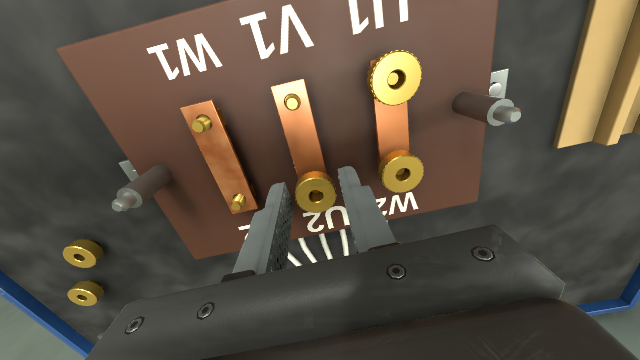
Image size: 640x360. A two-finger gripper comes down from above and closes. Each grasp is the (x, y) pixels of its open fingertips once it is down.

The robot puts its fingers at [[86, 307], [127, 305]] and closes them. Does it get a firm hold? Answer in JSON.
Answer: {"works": false, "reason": "misses"}

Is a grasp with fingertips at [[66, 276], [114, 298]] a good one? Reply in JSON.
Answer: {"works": true}

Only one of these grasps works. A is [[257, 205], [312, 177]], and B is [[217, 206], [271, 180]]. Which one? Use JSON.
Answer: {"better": "B", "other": "finger_hits_object"}

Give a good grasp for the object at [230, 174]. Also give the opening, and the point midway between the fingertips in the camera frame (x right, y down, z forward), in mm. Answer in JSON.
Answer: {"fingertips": [[197, 166], [257, 151]], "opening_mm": 43, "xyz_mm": [-64, -14, 157]}

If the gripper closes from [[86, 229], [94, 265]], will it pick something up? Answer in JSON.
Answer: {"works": true}

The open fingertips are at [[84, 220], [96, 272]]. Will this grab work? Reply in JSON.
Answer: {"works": true}

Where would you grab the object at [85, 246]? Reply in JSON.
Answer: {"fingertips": [[63, 232], [114, 262]]}

